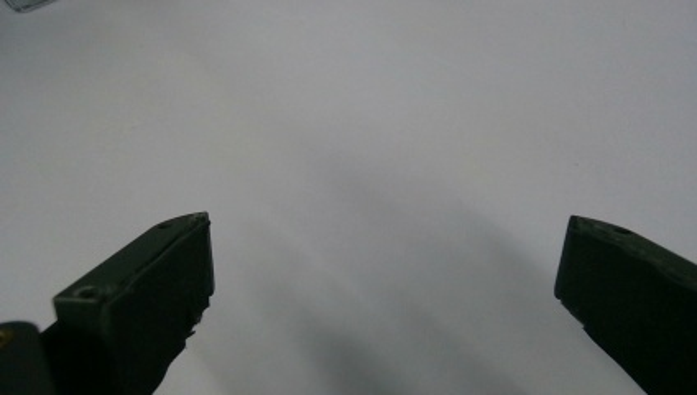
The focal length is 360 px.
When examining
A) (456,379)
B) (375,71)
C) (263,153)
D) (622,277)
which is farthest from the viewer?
(375,71)

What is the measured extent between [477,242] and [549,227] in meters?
0.032

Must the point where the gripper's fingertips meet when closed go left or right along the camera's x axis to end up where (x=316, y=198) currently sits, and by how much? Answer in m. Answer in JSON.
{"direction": "left", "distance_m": 0.023}

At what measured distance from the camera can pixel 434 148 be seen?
17.2 centimetres

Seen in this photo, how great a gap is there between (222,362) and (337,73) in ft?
0.514

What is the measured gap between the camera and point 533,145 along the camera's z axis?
0.171 meters

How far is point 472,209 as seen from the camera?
6.07 inches

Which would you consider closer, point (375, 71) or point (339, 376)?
point (339, 376)

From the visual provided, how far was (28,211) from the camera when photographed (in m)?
0.164

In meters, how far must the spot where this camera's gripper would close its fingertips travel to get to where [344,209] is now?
0.046

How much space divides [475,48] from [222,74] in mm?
150

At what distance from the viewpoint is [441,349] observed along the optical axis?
0.125 meters

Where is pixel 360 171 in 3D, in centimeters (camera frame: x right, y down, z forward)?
(0.6, -1.2, 16.7)

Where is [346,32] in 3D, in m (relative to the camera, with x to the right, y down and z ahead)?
(-0.001, -0.105, 0.225)

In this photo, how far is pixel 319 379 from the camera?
0.401 ft

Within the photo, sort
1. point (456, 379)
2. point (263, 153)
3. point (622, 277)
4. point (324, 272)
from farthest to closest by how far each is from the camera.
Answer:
point (263, 153), point (324, 272), point (456, 379), point (622, 277)

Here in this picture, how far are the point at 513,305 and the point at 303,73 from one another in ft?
0.526

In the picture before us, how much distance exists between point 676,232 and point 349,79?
6.52 inches

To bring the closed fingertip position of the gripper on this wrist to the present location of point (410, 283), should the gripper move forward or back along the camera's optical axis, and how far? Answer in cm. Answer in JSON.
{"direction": "forward", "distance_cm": 2.6}

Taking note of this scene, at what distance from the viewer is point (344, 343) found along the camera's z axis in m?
0.128

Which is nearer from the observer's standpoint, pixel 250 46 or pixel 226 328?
pixel 226 328

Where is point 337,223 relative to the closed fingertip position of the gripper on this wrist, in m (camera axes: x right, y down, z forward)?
(-0.013, 0.002, 0.041)

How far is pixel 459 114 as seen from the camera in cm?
18.4

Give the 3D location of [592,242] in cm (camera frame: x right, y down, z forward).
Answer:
(5.5, 1.0, 7.9)

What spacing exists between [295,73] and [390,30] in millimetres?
69

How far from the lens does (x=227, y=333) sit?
13.2cm
